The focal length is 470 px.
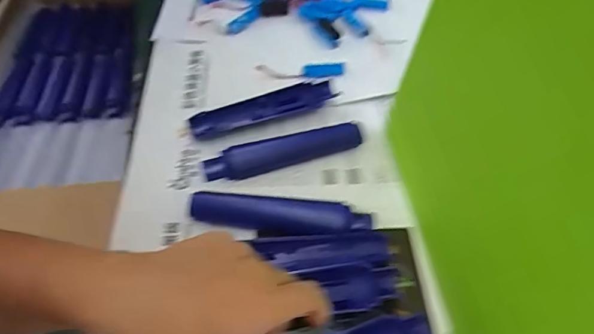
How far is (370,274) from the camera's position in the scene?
391 mm

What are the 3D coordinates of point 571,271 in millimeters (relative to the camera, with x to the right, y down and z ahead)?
(309, 118, 534)

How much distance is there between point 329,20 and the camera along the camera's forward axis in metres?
0.600

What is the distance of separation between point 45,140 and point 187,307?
1.854 ft

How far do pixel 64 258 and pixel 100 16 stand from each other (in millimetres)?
657

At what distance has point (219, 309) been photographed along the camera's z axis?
27.4 cm

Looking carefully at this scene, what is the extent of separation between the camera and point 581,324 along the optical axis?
21.70 inches

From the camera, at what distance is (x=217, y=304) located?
27.4 centimetres

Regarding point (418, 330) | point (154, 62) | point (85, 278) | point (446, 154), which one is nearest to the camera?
point (85, 278)

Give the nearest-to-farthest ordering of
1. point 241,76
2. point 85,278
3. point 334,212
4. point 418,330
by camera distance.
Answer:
point 85,278 → point 418,330 → point 334,212 → point 241,76

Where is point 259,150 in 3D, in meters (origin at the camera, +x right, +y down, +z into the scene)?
(-0.037, -0.016, 0.468)

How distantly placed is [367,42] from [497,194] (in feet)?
0.812

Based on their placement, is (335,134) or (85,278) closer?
(85,278)

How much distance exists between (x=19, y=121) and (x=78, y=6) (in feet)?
0.870

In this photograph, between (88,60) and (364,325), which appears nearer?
(364,325)

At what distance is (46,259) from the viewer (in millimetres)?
304

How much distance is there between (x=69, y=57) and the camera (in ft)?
2.628

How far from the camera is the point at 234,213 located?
422mm

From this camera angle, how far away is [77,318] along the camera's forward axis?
10.90 inches

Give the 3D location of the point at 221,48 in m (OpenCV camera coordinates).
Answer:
(-0.100, -0.156, 0.624)

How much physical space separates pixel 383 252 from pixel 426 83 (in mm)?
158

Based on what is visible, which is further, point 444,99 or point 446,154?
point 446,154

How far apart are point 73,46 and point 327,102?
50.9 cm
